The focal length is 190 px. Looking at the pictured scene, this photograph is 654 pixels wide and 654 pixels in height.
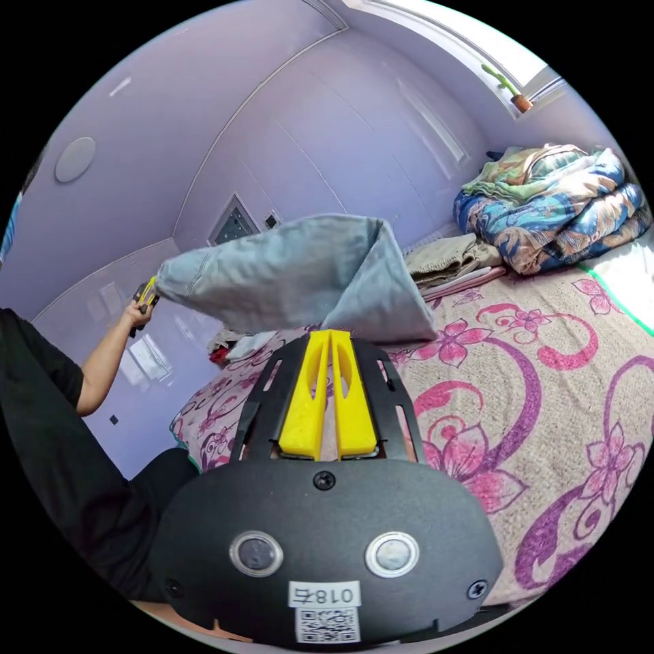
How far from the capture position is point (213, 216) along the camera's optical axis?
2.006 meters

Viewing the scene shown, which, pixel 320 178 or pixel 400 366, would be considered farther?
pixel 320 178

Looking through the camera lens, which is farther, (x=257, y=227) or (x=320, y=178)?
(x=257, y=227)

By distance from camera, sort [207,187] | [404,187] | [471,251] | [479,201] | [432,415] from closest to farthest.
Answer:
[432,415] < [471,251] < [479,201] < [404,187] < [207,187]

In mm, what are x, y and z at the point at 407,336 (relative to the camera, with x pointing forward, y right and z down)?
(342, 147, 8)

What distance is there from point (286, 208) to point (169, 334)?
2456 mm

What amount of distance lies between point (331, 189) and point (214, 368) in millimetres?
2920

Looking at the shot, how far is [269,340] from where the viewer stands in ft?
3.851

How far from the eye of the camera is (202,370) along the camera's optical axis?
8.501ft

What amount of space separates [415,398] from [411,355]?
10.5 cm

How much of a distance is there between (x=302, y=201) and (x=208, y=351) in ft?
8.209

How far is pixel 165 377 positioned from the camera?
214.4 centimetres

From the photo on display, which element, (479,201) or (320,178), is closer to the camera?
(479,201)

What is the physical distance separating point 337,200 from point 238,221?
1.273 m

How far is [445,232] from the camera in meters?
1.051

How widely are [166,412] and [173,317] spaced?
4.707 ft

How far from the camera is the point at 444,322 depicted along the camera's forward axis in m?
0.357

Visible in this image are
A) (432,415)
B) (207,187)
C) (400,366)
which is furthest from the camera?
(207,187)

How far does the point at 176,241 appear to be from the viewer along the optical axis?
8.336 feet

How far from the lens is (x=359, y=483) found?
44mm

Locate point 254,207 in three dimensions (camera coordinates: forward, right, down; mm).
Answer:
(1747, -813, -1362)

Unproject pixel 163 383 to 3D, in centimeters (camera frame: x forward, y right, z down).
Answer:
(209.2, -237.6, 71.9)

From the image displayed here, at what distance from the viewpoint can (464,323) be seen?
31.1 cm
